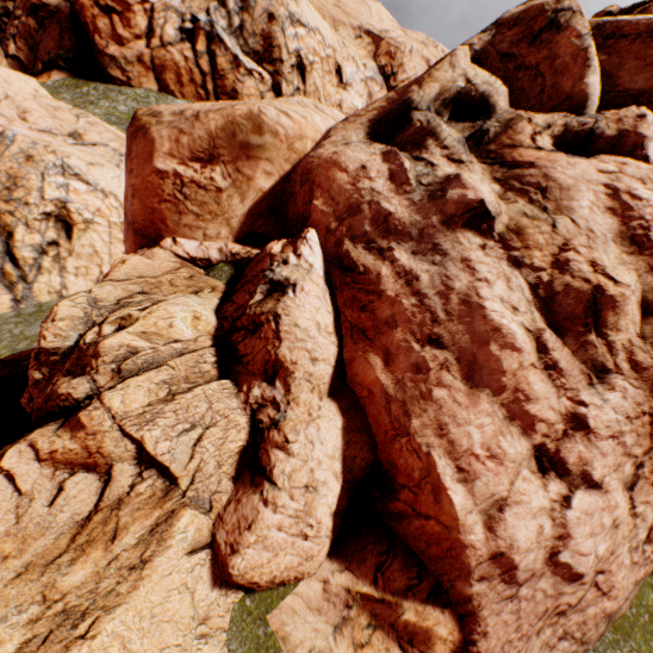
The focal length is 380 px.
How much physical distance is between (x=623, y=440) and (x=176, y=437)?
6.19 m

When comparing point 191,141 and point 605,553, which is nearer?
point 605,553

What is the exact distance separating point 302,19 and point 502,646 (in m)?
67.4

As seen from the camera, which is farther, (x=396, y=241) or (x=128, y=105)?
(x=128, y=105)

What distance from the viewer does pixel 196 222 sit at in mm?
7533

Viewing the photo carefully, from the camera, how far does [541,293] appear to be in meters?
5.46

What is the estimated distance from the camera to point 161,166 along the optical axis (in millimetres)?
7306

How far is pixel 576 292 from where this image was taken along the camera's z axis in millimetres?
5287

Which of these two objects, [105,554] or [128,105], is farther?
[128,105]

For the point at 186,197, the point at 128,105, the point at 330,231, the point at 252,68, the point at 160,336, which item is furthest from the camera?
the point at 252,68

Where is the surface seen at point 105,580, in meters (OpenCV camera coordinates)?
(-2.74, 3.17, 4.68)

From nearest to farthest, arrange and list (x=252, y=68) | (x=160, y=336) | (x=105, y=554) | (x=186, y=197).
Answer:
(x=105, y=554), (x=160, y=336), (x=186, y=197), (x=252, y=68)

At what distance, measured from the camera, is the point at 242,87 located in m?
52.6

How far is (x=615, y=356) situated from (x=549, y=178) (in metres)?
3.09

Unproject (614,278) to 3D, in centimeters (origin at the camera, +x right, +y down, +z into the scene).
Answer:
(405, -67, 525)

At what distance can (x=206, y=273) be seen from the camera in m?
7.48

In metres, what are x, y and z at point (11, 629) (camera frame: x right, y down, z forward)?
(-3.67, 3.54, 4.40)

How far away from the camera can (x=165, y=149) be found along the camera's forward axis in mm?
7250

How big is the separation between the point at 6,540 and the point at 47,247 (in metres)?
17.5

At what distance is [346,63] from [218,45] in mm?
22150

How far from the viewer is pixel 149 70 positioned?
166ft

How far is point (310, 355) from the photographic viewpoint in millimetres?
5899

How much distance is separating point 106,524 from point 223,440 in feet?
5.96
